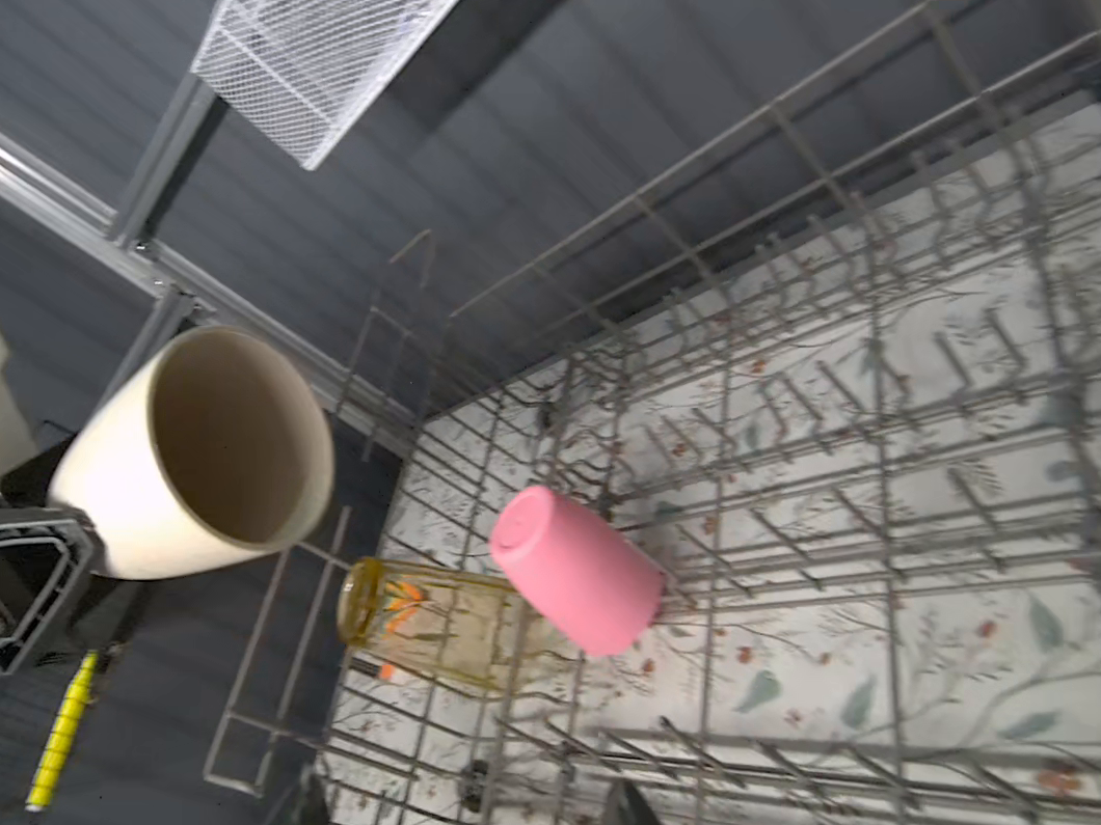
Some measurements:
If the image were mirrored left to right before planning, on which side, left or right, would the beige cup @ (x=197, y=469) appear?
right
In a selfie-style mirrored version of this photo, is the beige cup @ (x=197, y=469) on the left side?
no
